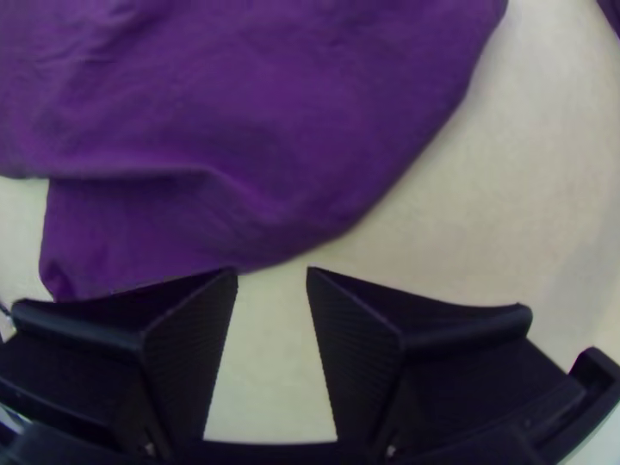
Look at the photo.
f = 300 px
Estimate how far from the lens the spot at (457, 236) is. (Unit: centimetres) 13.6 centimetres
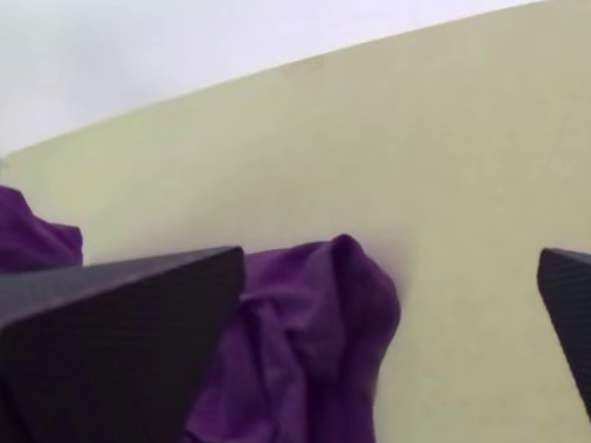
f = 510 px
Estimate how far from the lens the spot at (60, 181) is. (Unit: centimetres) 61.3 centimetres
